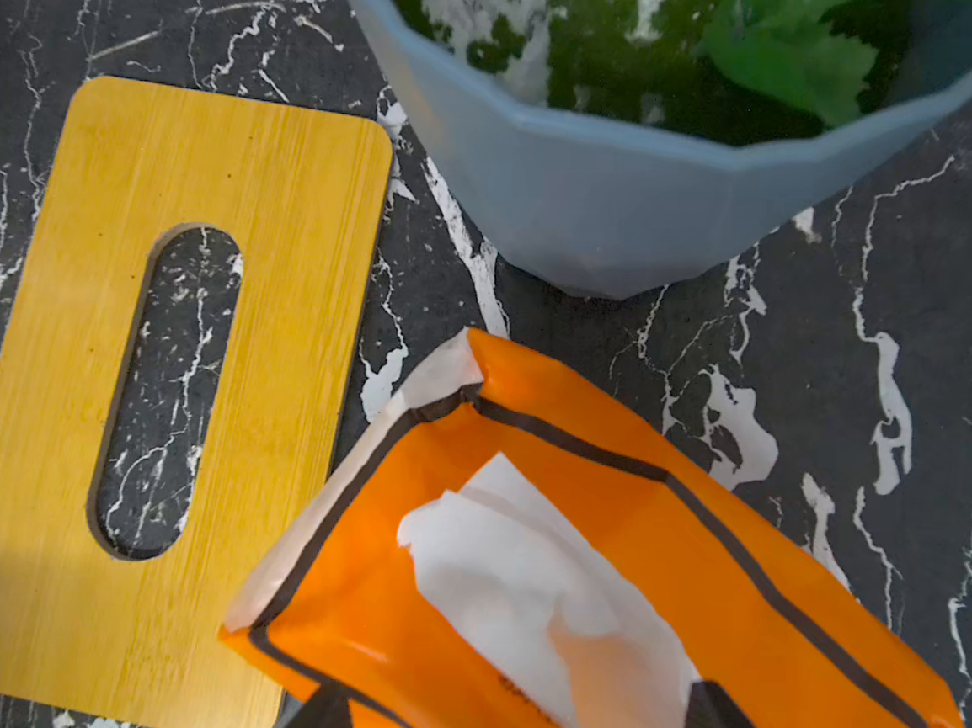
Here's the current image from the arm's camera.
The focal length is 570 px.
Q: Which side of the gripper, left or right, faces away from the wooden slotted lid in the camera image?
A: right
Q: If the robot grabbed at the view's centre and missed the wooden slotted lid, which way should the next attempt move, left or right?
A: left
